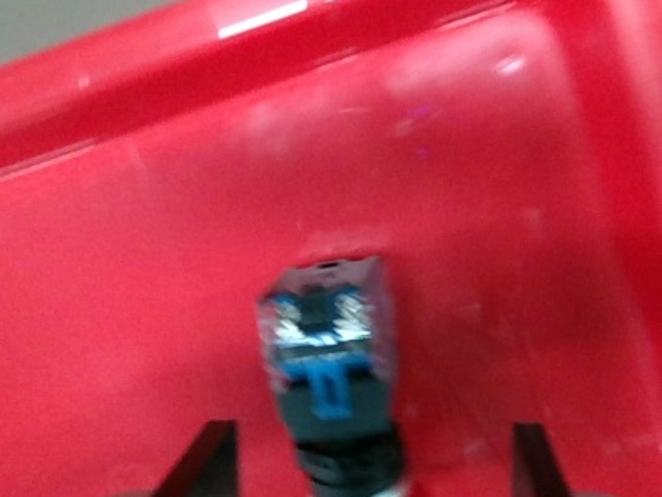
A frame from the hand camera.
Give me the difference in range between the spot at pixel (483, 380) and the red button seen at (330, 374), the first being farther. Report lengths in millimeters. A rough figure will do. 33
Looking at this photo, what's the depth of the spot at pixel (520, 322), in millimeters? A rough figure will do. 197
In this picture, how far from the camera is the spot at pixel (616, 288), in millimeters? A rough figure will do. 189
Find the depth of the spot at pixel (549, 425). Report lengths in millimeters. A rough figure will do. 204
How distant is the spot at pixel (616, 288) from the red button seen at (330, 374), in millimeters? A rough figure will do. 91
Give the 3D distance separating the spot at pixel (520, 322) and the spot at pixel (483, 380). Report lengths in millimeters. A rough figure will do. 23
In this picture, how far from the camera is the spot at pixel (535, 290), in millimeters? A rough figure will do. 194
